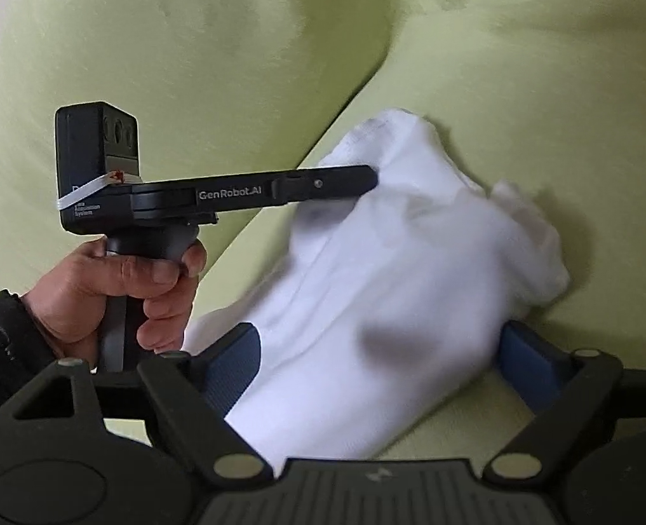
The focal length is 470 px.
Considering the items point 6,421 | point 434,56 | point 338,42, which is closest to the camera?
point 6,421

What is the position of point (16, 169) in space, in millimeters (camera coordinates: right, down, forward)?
(-381, -103, 482)

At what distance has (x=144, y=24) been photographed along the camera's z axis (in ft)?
1.273

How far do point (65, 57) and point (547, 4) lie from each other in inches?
17.60

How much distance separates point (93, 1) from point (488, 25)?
1.212 feet

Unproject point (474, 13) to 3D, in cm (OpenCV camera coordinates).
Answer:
(10.6, -18.0, 29.4)

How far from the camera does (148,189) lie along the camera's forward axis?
22.5 cm

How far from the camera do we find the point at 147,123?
0.445 meters

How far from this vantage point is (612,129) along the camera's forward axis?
141 millimetres

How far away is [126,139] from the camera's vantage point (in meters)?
0.283

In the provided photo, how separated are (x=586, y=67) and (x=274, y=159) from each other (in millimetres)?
346

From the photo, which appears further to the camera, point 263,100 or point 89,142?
point 263,100

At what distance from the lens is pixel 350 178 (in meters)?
0.243

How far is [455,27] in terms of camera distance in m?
0.312

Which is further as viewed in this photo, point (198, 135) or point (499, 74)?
point (198, 135)

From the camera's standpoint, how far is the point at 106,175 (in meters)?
0.232

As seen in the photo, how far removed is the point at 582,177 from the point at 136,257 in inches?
8.89
